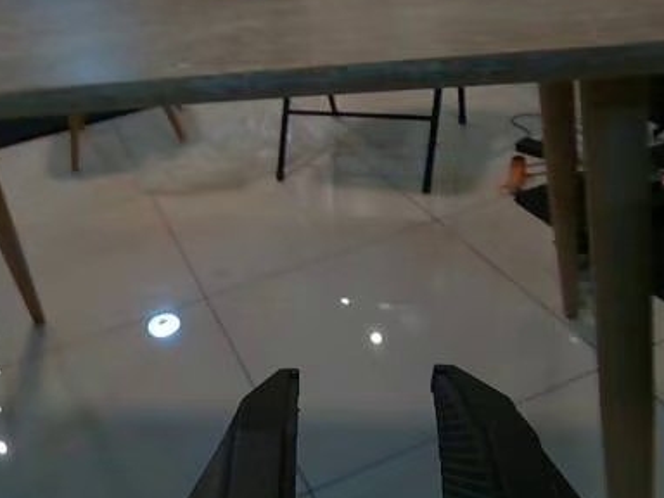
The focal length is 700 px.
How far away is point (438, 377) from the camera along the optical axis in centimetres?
10.4

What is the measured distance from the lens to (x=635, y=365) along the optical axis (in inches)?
22.77

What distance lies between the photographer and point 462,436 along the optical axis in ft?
0.298

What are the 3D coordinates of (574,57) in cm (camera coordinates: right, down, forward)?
(13.2, -10.3, 38.8)

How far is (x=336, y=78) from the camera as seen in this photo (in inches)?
16.15

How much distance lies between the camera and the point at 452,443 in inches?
3.72

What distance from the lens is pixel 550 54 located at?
389mm

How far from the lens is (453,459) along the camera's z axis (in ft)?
0.304

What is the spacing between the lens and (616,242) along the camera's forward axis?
1.760ft

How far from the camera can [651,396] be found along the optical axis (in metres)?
0.593

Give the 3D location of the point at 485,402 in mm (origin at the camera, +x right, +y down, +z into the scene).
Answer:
(21, 21, 93)
